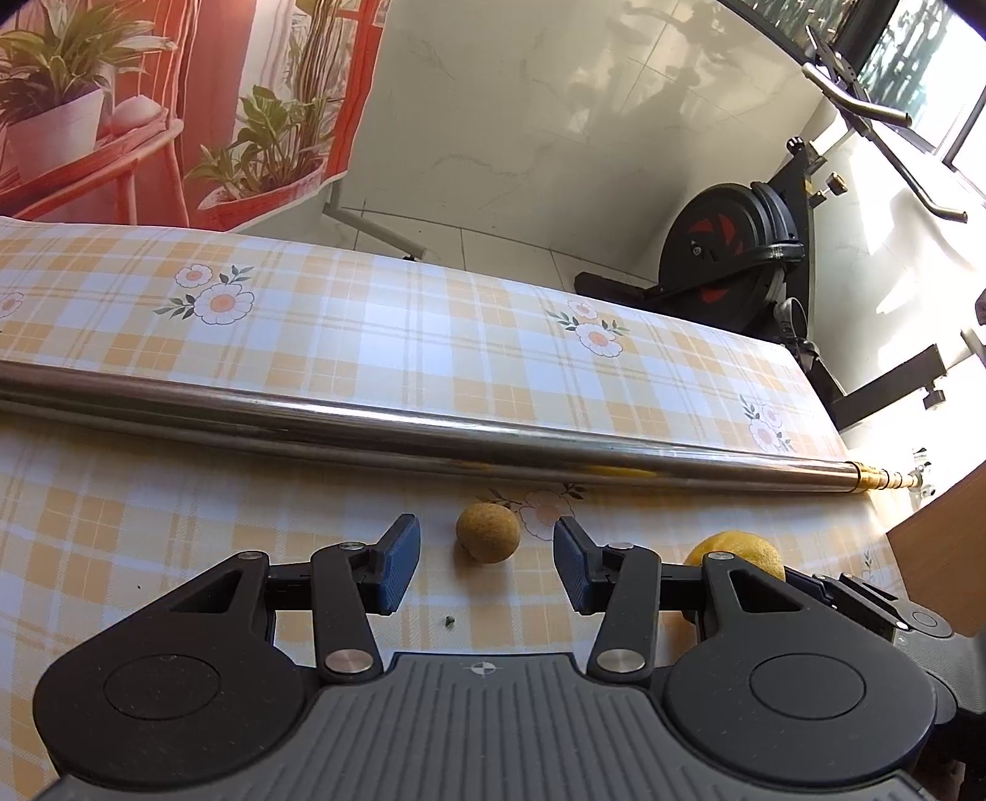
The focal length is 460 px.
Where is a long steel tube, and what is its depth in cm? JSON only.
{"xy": [145, 407], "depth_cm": 16.9}
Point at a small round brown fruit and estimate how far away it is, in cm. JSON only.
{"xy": [487, 529], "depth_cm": 19.6}
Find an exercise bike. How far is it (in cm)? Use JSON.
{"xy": [737, 254], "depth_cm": 95.3}
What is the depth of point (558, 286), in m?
1.303
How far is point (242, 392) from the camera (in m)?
0.186
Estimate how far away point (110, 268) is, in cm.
23.3
